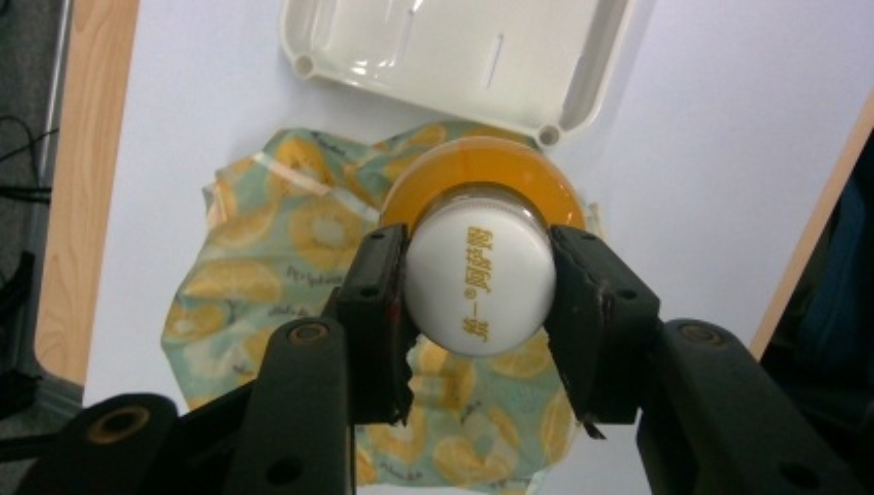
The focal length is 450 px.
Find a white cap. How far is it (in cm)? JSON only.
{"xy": [481, 269], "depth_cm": 9.2}
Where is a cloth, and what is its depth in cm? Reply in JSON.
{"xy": [295, 199], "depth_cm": 26.0}
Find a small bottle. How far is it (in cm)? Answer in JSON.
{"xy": [481, 196], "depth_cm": 9.5}
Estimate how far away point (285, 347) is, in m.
0.070
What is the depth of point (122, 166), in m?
0.359
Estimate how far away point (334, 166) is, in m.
0.269
